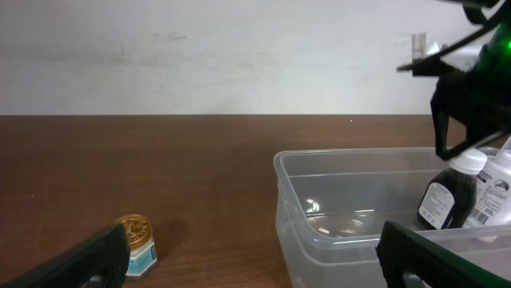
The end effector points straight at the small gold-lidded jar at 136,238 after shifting 11.1 cm to the left and 11.3 cm down.
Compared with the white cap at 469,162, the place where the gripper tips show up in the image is lower.
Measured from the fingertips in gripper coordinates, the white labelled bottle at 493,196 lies 28.3 cm to the right, 11.8 cm down and 17.7 cm forward.
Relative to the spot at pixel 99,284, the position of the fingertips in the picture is higher.
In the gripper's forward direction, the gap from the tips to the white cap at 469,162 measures 17.8 cm.
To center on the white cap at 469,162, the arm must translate right.
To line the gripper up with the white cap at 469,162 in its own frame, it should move 23.8 cm to the right and 7.1 cm down.
